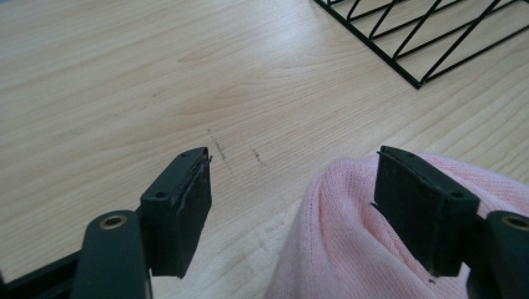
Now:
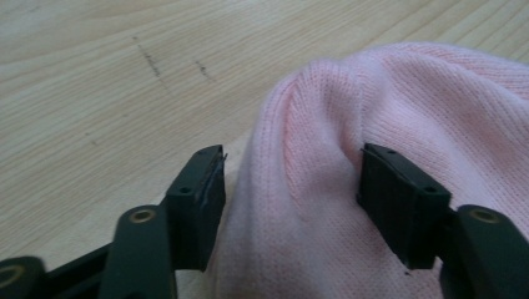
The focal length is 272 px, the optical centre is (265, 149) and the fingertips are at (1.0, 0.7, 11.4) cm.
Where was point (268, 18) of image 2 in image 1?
[307, 117]
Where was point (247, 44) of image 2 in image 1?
[291, 137]
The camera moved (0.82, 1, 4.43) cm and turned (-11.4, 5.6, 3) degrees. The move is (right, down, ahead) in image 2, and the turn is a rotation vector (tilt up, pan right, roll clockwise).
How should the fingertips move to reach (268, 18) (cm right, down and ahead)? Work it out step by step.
Same point in image 1: (307, 117)
Lens distortion: small
Corrected for the turn = (307, 117) rotated by (11.4, -5.6, -3) degrees = (278, 59)
Parallax in y = 59 − 18 = 41 px
Pixels from centre = 59 − 149 = -90 px
Depth = (focal length × move down − pixels from centre × move ahead) / parallax = (272 × 1 − (-90) × 4.43) / 41 = (272 − (-398.7)) / 41 = 670.7 / 41 = 16.4 cm
Right of the camera = (x − centre x) × depth / focal length = (268 − 265) × 16.4 / 272 = 0.2 cm
Down from the camera = (y − centre y) × depth / focal length = (18 − 149) × 16.4 / 272 = -7.9 cm
From the fingertips = (right, down, depth) − fingertips = (0.2, -7.9, 16.4) − (1.0, 0.7, 11.4) = (-0.8, -8.6, 5.0) cm
Would closing now pinch that exact spot? no
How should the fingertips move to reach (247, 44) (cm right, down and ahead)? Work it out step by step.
Same point in image 1: (291, 137)
Lens distortion: small
Corrected for the turn = (291, 137) rotated by (11.4, -5.6, -3) degrees = (263, 81)
Parallax in y = 81 − 44 = 37 px
Pixels from centre = 81 − 149 = -68 px
Depth = (focal length × move down − pixels from centre × move ahead) / parallax = (272 × 1 − (-68) × 4.43) / 37 = (272 − (-301.24)) / 37 = 573.24 / 37 = 15.5 cm
Right of the camera = (x − centre x) × depth / focal length = (247 − 265) × 15.5 / 272 = -1.0 cm
Down from the camera = (y − centre y) × depth / focal length = (44 − 149) × 15.5 / 272 = -6.0 cm
From the fingertips = (right, down, depth) − fingertips = (-1.0, -6.0, 15.5) − (1.0, 0.7, 11.4) = (-2.0, -6.7, 4.1) cm
Would closing now pinch that exact spot? no
